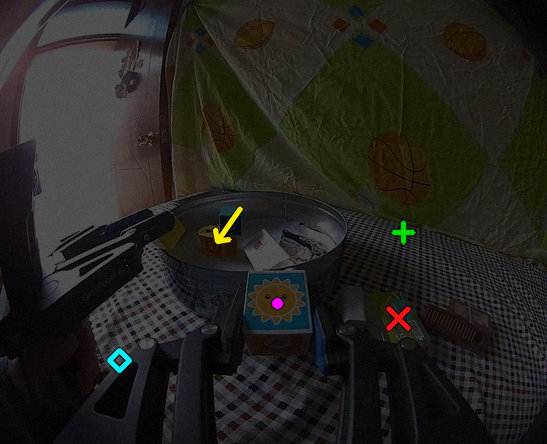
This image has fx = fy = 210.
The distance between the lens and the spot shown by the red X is 6.4 inches.
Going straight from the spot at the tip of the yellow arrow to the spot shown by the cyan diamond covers 8.1 inches.
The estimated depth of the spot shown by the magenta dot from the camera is 3.7 inches.
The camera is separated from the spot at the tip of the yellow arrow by 11.4 inches.
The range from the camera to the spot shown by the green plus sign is 15.5 inches.
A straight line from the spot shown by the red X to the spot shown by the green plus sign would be 11.5 inches long.
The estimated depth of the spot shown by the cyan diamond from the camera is 5.0 inches.
